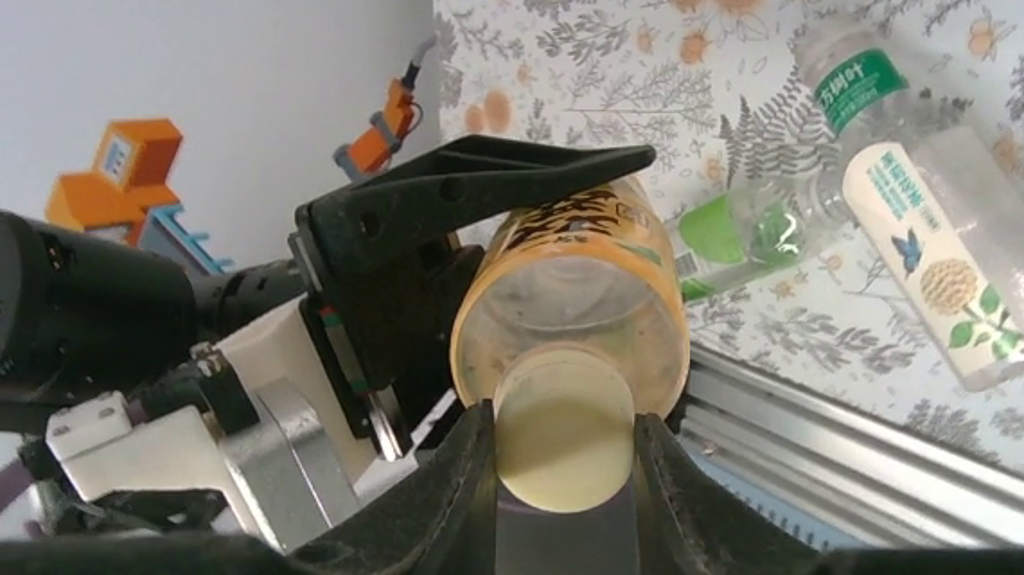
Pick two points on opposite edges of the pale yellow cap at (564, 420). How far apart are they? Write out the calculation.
Real span ≈ 3.5 cm
Edge pixels: (564, 349), (564, 513)
Span in the image = 513 - 349 = 164 px
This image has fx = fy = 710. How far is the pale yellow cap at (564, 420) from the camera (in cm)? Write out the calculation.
Distance from the camera = focal length × real span / span in the image = 710 × 3.5 / 164 = 15.2 cm
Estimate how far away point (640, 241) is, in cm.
19.7
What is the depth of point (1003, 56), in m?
0.34
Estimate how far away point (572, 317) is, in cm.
18.0
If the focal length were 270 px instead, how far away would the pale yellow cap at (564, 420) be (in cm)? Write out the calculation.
Distance from the camera = focal length × real span / span in the image = 270 × 3.5 / 164 = 5.8 cm
